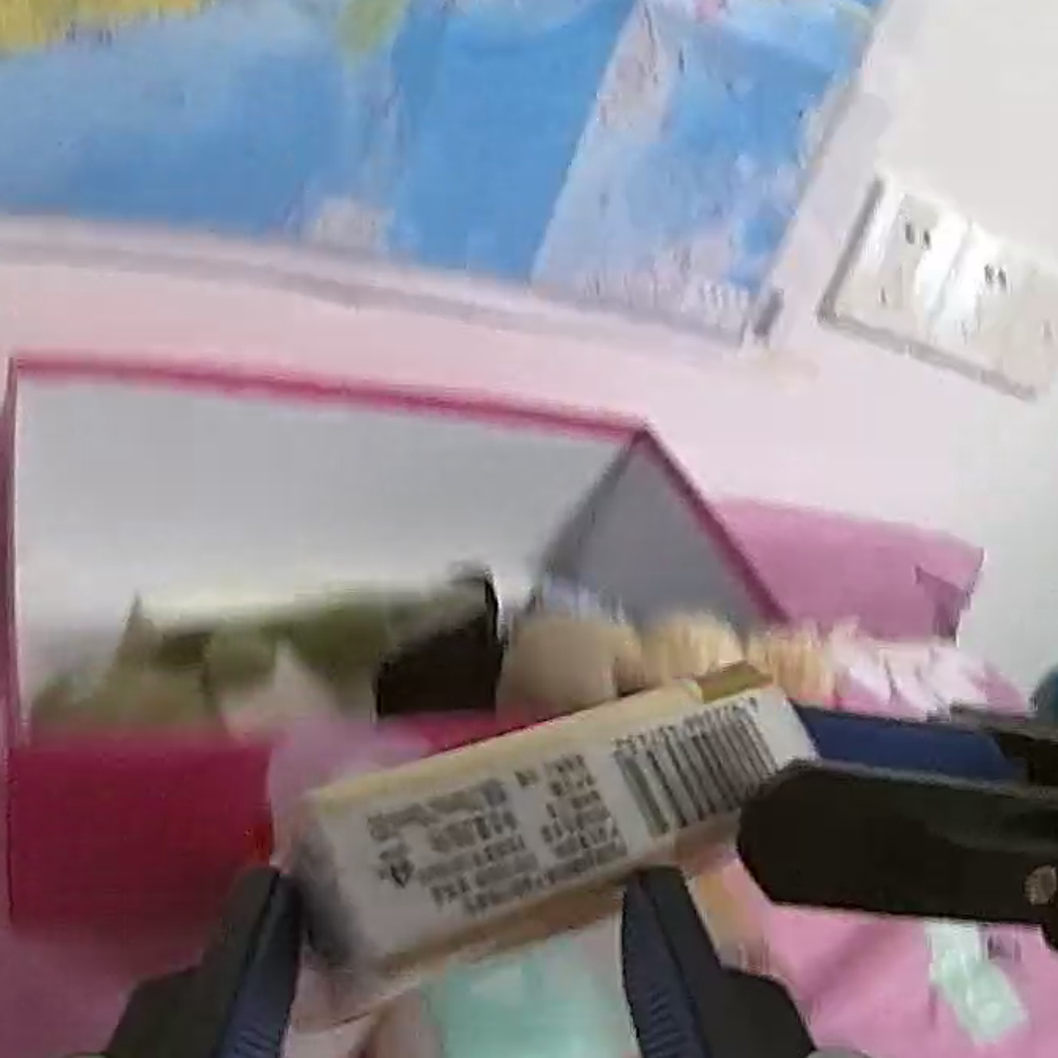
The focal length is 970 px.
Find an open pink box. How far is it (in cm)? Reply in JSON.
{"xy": [120, 816], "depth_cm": 23.7}
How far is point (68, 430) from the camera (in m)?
0.337
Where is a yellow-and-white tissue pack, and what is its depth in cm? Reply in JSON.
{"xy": [561, 832], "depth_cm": 11.9}
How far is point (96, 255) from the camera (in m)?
0.335
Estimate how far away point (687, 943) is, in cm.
10.2
